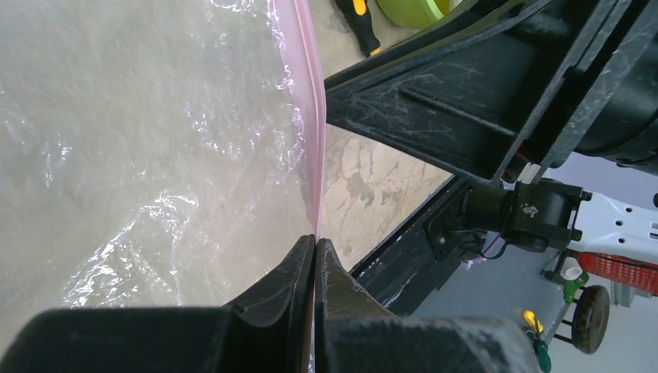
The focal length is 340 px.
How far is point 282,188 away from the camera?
318 mm

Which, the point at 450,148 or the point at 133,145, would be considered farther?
the point at 133,145

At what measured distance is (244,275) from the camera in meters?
0.306

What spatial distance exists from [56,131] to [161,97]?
0.224ft

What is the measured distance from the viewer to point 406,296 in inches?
17.47

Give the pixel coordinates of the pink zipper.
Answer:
(310, 116)

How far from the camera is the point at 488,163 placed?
146mm

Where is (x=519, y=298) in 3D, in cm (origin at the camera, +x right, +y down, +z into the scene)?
(38.0, 22.6, 67.8)

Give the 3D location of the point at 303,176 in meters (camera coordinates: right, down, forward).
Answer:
(-0.029, -0.011, 0.330)

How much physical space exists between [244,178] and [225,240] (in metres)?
0.056

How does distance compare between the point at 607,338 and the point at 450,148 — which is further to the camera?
the point at 607,338

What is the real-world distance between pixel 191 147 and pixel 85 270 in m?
0.112

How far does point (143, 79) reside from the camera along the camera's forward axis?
238mm

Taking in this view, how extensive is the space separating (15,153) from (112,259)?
8.8 cm

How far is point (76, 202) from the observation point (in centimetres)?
22.2

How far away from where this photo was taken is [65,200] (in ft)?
0.718

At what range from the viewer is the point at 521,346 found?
3.1 centimetres

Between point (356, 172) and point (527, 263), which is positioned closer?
point (356, 172)
